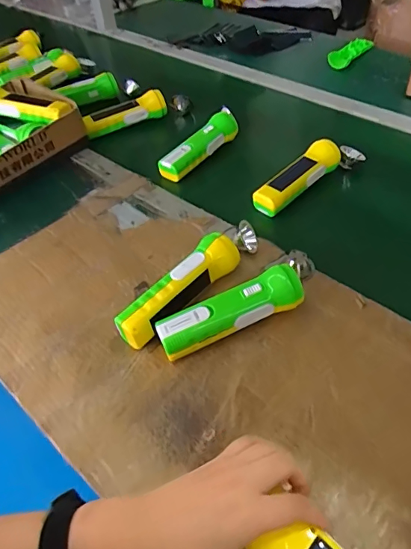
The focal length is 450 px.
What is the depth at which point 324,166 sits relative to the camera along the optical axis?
2.185 ft

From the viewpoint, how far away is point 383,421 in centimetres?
42.4

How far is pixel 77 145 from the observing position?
783mm

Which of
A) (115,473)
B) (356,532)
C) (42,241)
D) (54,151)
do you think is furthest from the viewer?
(54,151)

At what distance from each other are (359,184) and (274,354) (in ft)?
1.269

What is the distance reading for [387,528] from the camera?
0.365 metres

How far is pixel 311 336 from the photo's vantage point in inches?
19.09

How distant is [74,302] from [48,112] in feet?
1.219

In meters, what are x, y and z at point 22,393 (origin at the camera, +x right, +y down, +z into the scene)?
(-0.188, 0.122, 0.486)

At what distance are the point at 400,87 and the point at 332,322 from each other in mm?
670

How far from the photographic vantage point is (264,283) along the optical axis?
1.625ft

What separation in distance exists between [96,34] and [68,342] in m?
1.127

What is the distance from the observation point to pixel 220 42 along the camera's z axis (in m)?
1.154

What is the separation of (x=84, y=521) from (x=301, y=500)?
15.5cm

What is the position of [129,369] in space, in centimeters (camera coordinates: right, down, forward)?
(-7.9, 10.0, 48.6)

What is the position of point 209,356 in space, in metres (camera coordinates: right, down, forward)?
(0.005, 0.088, 0.490)

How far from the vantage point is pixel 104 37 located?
1.264 m

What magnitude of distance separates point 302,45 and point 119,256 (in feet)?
2.765

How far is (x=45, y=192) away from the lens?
716mm

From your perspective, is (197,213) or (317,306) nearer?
(317,306)

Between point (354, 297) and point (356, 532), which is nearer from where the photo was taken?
point (356, 532)

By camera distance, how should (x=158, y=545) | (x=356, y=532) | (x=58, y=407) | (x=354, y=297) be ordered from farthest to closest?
(x=354, y=297)
(x=58, y=407)
(x=356, y=532)
(x=158, y=545)

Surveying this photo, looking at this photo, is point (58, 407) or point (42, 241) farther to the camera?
point (42, 241)
